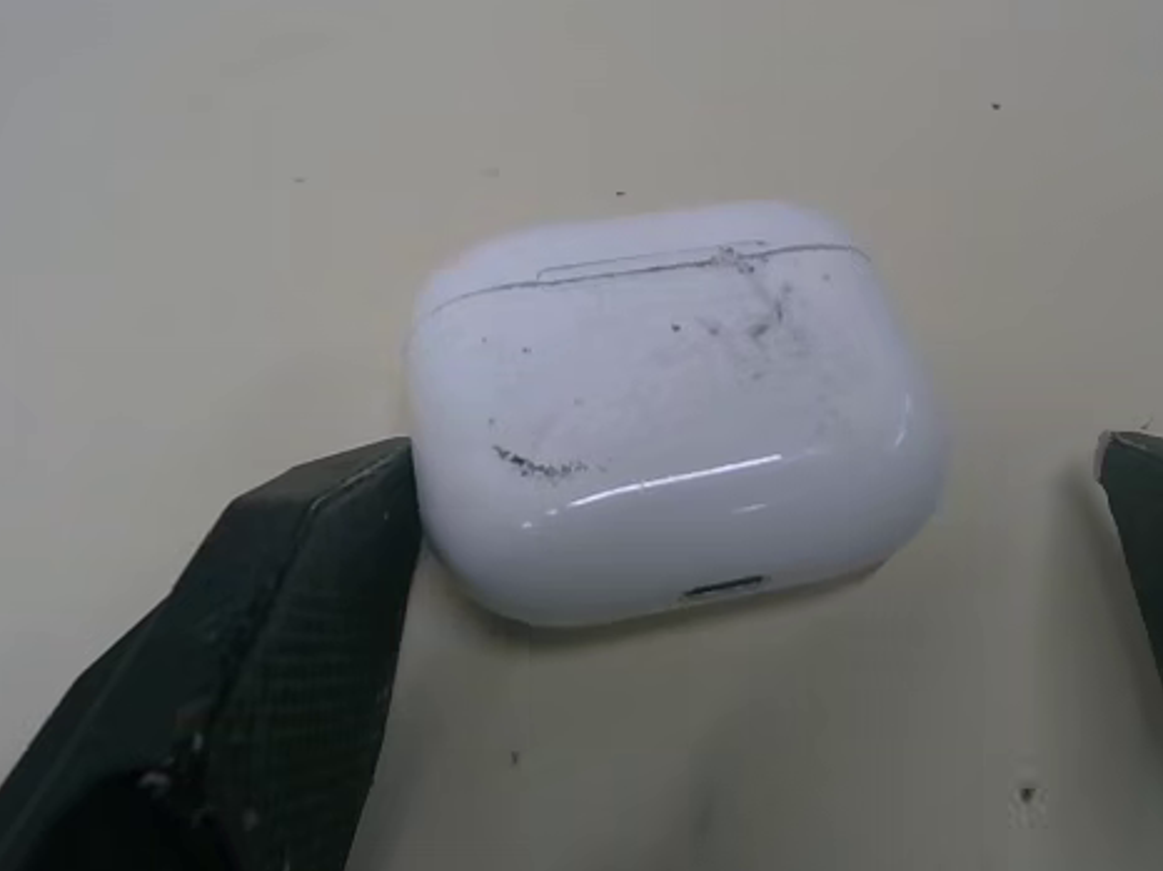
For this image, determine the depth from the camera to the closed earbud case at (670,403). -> 0.088 meters, roughly.
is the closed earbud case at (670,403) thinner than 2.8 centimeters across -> no
